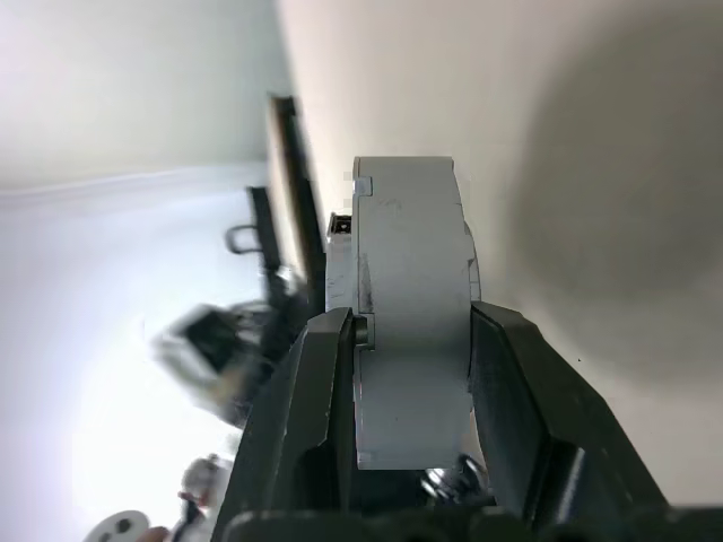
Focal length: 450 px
Question: At what distance from the camera does the lid at (409, 237) appear? (Unit: mm)
Answer: approximately 98 millimetres

Question: At what distance from the camera does point (279, 374) appear? (Unit: mm)
Answer: approximately 71 millimetres

Question: At what distance from the camera does point (446, 165) appear? (Unit: mm)
Answer: approximately 114 millimetres

Question: At what distance from the camera does point (526, 357) appear? (Unit: mm)
Answer: approximately 72 millimetres

